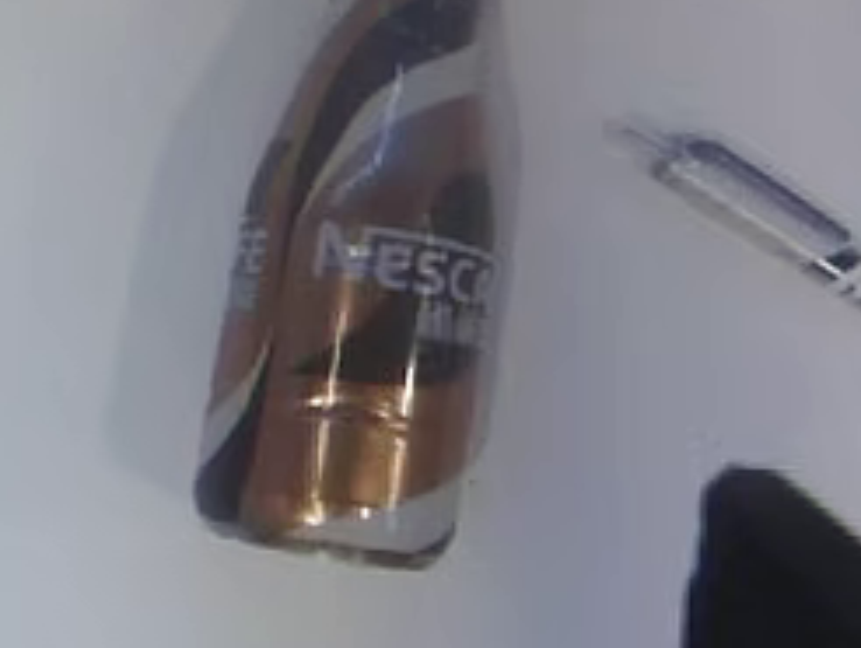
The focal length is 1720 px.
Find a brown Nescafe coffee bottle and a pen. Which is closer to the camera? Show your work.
Brown Nescafe coffee bottle: at (358, 331), depth ≈ 35.4 cm
Pen: at (701, 166), depth ≈ 41.3 cm
Depths: 35.4 < 41.3
Closer to the camera: brown Nescafe coffee bottle
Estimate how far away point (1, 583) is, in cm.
40.0
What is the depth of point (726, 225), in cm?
41.6
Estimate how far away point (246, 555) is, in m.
0.404
